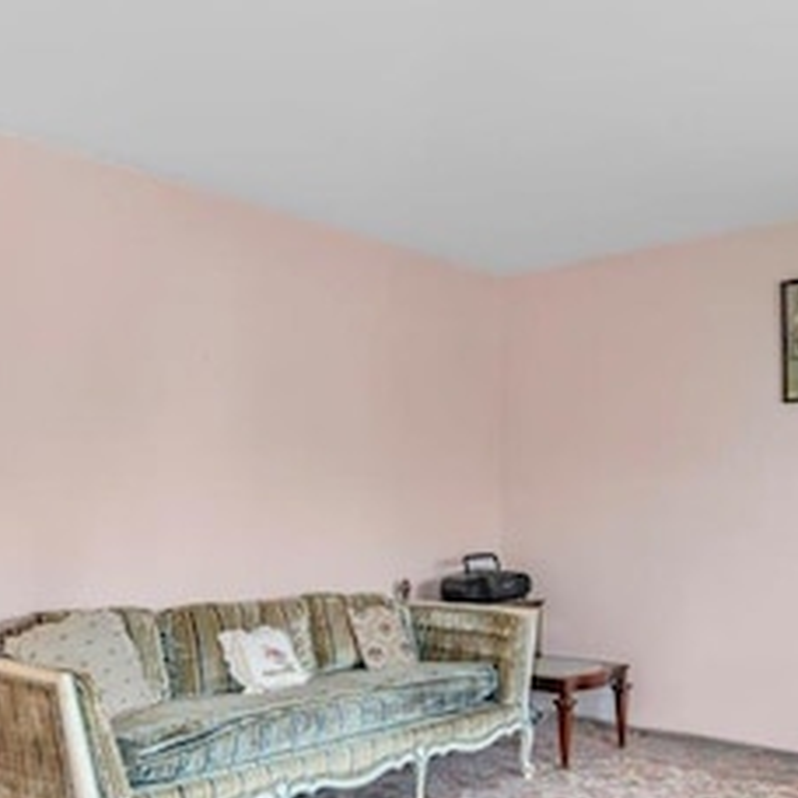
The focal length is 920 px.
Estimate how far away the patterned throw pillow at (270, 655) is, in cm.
375.2
